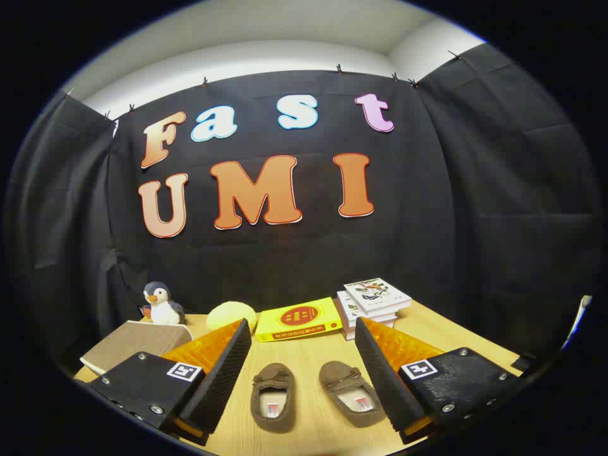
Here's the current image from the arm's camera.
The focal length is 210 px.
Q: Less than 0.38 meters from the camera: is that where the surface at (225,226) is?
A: no
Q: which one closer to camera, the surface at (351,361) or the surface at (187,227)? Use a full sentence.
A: Measured from the camera, the closer of the surface at (351,361) and the surface at (187,227) is the surface at (351,361).
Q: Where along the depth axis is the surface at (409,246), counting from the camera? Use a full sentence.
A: From where the picture was taken, the surface at (409,246) is about 0.892 meters away.
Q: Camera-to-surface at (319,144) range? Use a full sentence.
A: The camera depth at the surface at (319,144) is 0.841 meters.
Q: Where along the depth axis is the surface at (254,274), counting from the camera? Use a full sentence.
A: The surface at (254,274) is at a depth of 0.841 meters.
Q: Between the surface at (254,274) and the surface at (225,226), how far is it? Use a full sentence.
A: A string stretched from the surface at (225,226) to the surface at (254,274) would measure 0.261 meters.
